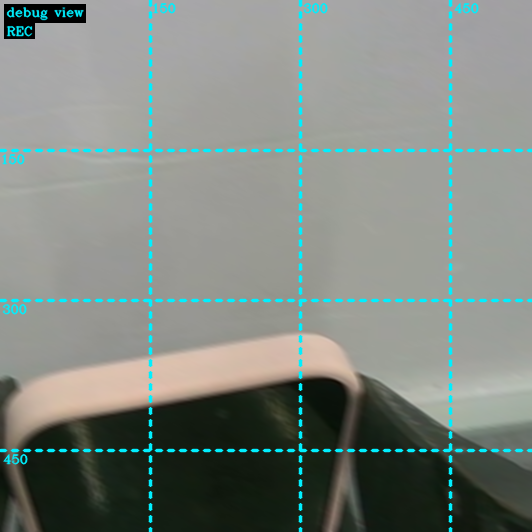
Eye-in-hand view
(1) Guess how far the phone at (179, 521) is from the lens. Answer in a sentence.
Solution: In this image, the depth of the phone at (179, 521) is roughly 14.9 cm.
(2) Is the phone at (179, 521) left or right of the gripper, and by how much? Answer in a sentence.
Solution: Measured left/right from the fingertips, the phone at (179, 521) sits 0.2 cm left.
